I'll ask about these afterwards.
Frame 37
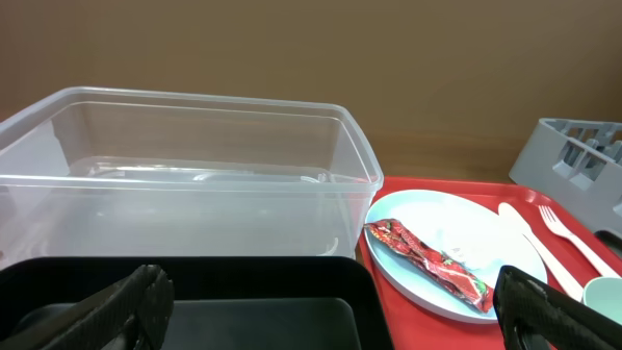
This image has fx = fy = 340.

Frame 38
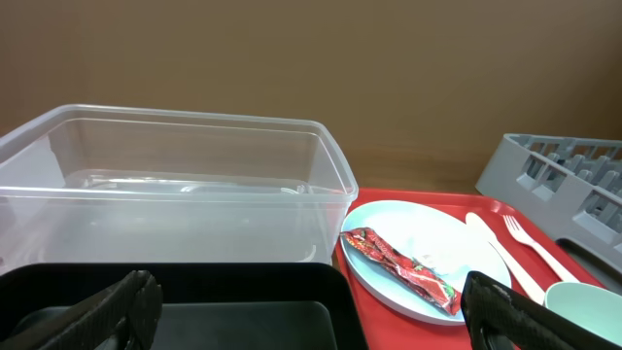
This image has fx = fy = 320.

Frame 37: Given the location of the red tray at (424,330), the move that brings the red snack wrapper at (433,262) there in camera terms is 2.3 cm left, 4.2 cm down and 5.2 cm back.
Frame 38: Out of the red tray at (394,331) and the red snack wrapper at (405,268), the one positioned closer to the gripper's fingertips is the red tray.
